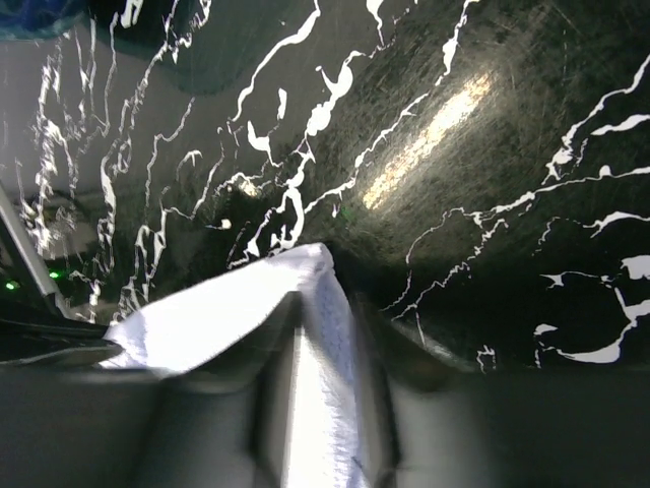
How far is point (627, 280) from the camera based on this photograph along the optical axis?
4.04 inches

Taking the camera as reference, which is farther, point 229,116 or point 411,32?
point 229,116

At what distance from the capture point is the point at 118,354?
270 mm

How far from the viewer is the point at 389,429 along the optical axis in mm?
61

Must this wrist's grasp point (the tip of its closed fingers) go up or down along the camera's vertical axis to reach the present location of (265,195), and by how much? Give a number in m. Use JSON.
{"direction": "up", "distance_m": 0.043}

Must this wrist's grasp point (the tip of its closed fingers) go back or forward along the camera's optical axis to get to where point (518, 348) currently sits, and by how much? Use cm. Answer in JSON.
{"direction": "back", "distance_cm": 2.5}

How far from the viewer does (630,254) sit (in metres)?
0.101

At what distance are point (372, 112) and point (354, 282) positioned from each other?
0.209ft

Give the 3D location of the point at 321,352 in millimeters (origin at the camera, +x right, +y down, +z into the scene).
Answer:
(-3, 41, 159)

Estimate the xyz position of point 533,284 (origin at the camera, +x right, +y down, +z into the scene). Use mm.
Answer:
(60, 11, 117)

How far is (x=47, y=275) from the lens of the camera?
387 mm

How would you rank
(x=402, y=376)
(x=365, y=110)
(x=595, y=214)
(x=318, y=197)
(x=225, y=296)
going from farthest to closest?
(x=225, y=296) > (x=318, y=197) > (x=365, y=110) > (x=595, y=214) > (x=402, y=376)

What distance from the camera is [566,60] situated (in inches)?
3.90

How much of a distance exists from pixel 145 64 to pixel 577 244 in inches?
8.38

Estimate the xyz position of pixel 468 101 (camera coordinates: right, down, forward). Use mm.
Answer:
(41, -43, 115)

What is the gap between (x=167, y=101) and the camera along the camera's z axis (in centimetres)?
20.3

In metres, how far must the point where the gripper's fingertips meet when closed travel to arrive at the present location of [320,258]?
0.019

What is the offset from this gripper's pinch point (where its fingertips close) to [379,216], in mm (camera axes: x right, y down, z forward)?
(20, -31, -6)

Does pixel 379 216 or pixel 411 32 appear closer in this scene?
pixel 411 32

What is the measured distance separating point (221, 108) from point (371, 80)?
78mm

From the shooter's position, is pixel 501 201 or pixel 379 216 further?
pixel 379 216

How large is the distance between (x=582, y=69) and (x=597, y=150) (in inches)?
0.81

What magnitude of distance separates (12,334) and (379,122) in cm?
22.2

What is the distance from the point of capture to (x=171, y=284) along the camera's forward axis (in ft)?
0.801

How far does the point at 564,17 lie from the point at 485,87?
2.3 cm

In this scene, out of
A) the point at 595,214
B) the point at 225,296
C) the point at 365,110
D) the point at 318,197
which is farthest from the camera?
the point at 225,296

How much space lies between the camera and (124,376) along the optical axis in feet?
0.110
